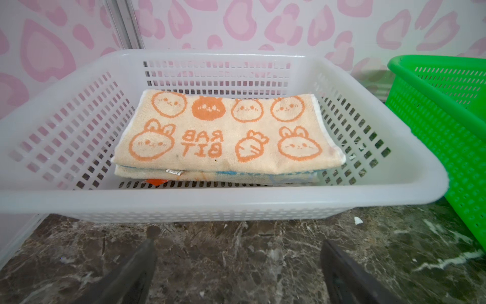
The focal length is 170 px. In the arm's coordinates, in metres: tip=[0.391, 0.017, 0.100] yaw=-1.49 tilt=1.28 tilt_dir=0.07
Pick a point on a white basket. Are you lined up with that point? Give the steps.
White basket: pixel (223, 203)
Spot straight below the gripper: (232, 289)
Error right in the picture ≈ -0.007 m
Error up in the picture ≈ 0.019 m
Picture right, in the arm's axes = (cos(yaw), sin(yaw)) = (cos(-1.49), sin(-1.49)) = (0.081, -0.997)
Picture up, in the arm's axes = (-sin(yaw), cos(yaw)) = (0.997, 0.081)
Move = error right × picture right + error up × picture up = -0.007 × (0.081, -0.997) + 0.019 × (0.997, 0.081) = (0.018, 0.009) m
New position = tip + move = (0.391, 0.017) + (0.018, 0.009) = (0.409, 0.026) m
Distance to move = √(0.018² + 0.009²) = 0.02012 m
Lined up (within 0.02 m)? 0.02012 ≥ 0.02, so no
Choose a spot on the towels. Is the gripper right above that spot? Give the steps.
Towels: pixel (223, 132)
Spot straight below the gripper: (232, 289)
Error right in the picture ≈ -0.014 m
Error up in the picture ≈ 0.149 m
Picture right, in the arm's axes = (cos(yaw), sin(yaw)) = (cos(-1.49), sin(-1.49)) = (0.081, -0.997)
Picture up, in the arm's axes = (-sin(yaw), cos(yaw)) = (0.997, 0.081)
Move = error right × picture right + error up × picture up = -0.014 × (0.081, -0.997) + 0.149 × (0.997, 0.081) = (0.147, 0.026) m
New position = tip + move = (0.391, 0.017) + (0.147, 0.026) = (0.538, 0.043) m
Distance to move = √(0.147² + 0.026²) = 0.149 m
Lined up (within 0.02 m)? 0.149 ≥ 0.02, so no
